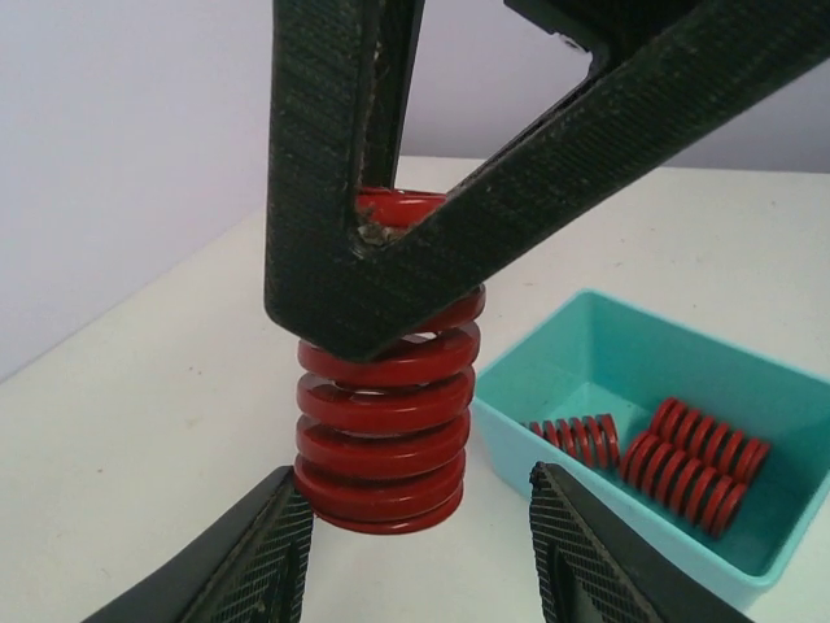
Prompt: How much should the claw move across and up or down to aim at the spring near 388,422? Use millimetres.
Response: Left by 4mm / up by 25mm

